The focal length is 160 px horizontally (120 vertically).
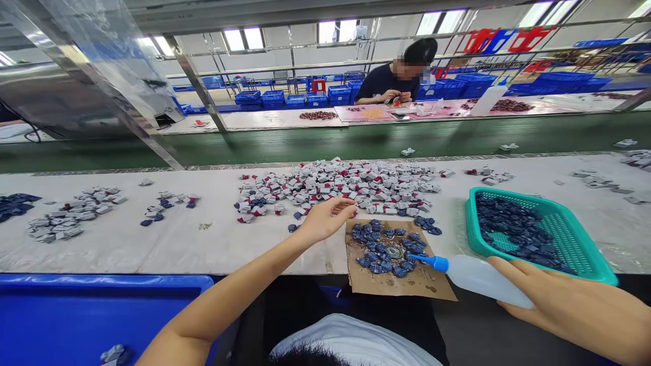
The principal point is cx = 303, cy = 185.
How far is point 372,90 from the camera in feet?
3.897

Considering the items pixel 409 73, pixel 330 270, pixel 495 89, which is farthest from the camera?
pixel 409 73

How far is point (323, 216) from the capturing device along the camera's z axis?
24.9cm

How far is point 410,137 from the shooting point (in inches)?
31.34

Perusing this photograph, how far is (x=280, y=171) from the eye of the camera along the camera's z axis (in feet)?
1.744

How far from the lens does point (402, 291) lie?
0.264 m

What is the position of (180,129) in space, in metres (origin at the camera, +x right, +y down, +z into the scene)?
(-0.737, -0.444, 0.963)

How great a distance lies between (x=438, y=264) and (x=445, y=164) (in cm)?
44.0

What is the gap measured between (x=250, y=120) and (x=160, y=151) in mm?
655

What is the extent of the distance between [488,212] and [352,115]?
2.861 feet

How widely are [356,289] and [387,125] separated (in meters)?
0.935

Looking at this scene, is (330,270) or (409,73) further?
(409,73)

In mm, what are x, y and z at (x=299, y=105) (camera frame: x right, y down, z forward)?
(-63, -2239, 3410)

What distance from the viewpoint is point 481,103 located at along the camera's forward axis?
80.3cm

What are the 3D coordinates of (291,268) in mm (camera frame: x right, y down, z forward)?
(-21, 213, 310)

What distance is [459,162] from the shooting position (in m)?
0.533

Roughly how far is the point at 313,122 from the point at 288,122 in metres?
0.151

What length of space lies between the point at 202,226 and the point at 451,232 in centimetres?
57.6

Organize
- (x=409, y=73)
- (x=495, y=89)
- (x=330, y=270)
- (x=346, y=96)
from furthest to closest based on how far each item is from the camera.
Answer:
(x=346, y=96), (x=409, y=73), (x=495, y=89), (x=330, y=270)

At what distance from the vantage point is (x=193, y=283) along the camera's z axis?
293 millimetres

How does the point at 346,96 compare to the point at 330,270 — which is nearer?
the point at 330,270

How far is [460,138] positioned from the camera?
0.767 metres
